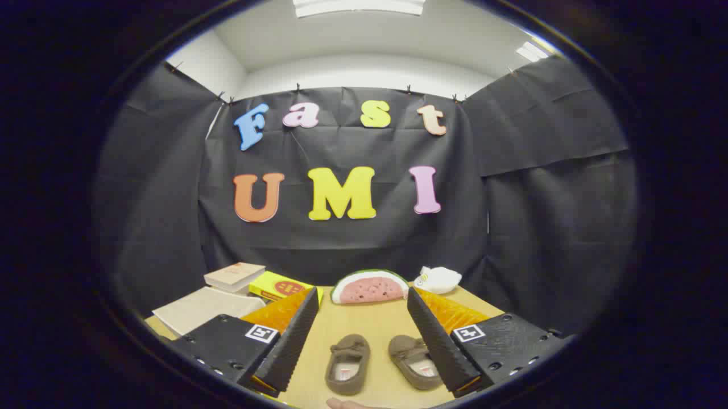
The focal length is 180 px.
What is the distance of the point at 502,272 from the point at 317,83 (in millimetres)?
1995

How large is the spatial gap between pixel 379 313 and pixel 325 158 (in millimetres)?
918

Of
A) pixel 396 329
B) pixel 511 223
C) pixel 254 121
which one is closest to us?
pixel 396 329

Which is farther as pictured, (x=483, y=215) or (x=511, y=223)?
(x=483, y=215)

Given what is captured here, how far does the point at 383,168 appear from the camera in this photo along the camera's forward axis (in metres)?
1.021

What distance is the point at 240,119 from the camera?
0.984 metres

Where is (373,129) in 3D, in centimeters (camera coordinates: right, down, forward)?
(2.9, -55.6, 104.8)

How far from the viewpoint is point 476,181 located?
1035 mm

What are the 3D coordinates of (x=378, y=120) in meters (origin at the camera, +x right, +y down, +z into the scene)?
(0.060, -0.645, 1.062)

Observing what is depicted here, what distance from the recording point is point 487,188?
1014 mm

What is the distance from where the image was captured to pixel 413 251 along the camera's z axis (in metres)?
0.985

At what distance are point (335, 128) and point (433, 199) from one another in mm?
776

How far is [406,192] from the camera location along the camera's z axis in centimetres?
100.8

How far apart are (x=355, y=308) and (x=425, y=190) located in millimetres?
792

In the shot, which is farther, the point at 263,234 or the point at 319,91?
the point at 319,91

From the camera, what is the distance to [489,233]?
3.252ft

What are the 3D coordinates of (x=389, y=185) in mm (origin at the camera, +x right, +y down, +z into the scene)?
(111, -141, 1011)

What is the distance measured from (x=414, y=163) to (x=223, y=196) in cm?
121.8

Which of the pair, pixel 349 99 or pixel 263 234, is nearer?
pixel 263 234

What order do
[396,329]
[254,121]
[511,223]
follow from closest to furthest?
[396,329] → [511,223] → [254,121]

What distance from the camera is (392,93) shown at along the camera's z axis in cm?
110.3

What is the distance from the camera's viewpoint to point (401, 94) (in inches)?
43.82

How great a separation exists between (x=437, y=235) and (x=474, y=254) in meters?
0.309
